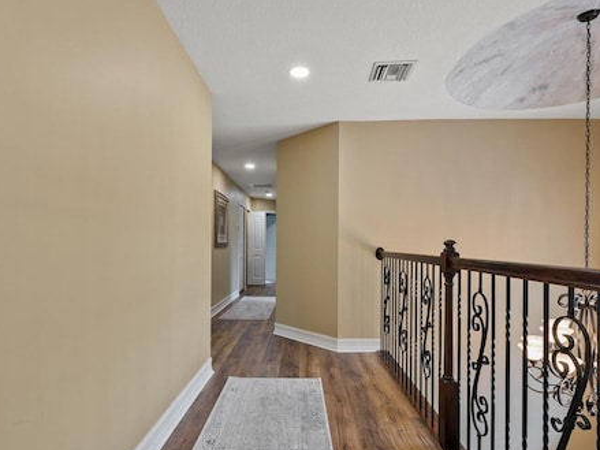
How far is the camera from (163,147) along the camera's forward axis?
1.89m

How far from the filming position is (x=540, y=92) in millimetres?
3265

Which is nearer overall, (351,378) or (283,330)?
(351,378)

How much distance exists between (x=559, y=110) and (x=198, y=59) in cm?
334

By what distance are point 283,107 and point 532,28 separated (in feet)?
6.15

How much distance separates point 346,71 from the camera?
265cm

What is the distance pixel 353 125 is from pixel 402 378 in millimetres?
2448

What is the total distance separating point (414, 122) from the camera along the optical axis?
374 cm

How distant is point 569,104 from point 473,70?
4.40 feet

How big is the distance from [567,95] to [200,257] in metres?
3.49

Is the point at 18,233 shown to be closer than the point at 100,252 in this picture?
Yes

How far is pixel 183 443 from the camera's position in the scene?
1778mm

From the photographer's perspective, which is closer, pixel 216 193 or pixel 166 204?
pixel 166 204

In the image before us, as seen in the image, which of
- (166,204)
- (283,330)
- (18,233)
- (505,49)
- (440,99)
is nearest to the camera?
(18,233)

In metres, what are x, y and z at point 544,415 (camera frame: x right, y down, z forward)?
(0.78, 0.61, 1.12)

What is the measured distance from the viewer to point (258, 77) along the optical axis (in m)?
2.69

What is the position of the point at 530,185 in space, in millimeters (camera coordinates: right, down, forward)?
(2342, -392, 3709)

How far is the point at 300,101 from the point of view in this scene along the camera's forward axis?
316 centimetres

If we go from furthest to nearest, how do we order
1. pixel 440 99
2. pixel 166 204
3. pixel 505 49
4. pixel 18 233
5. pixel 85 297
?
pixel 440 99 > pixel 505 49 > pixel 166 204 > pixel 85 297 > pixel 18 233

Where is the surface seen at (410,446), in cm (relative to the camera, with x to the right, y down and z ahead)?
(57, 116, 179)

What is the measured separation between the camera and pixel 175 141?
2078mm

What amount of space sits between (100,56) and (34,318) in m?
0.94

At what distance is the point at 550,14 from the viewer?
88.0 inches
